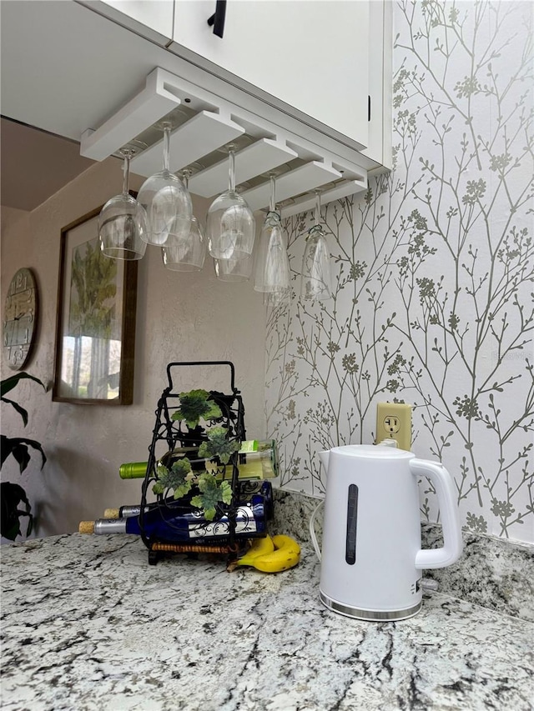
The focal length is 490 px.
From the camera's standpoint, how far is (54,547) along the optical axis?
39.3 inches

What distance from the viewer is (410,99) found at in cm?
97

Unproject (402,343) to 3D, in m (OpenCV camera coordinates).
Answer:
(0.26, -0.02, 0.93)

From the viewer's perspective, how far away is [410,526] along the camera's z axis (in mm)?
729

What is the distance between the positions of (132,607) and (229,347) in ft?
2.45

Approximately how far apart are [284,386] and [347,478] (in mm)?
452

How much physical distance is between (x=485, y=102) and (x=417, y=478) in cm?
66

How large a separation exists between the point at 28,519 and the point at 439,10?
8.83 ft

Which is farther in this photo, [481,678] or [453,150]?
[453,150]

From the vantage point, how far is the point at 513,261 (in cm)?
79

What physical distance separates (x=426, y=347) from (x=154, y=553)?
0.63 meters

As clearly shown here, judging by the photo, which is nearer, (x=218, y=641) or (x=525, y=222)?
(x=218, y=641)

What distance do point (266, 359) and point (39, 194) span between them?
2.07 meters

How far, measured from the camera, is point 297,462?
111cm

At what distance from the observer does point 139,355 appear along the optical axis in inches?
67.6

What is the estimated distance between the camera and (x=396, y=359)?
3.08 feet

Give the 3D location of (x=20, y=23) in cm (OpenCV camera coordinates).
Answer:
(-30, -41, 59)

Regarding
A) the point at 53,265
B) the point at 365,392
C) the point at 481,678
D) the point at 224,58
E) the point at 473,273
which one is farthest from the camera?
the point at 53,265

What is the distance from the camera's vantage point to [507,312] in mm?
792

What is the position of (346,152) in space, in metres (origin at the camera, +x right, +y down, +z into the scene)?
(0.15, -0.38, 0.91)

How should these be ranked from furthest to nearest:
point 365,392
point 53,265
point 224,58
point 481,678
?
1. point 53,265
2. point 365,392
3. point 224,58
4. point 481,678

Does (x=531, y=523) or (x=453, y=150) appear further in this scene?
(x=453, y=150)

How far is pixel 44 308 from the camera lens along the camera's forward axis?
2584 millimetres
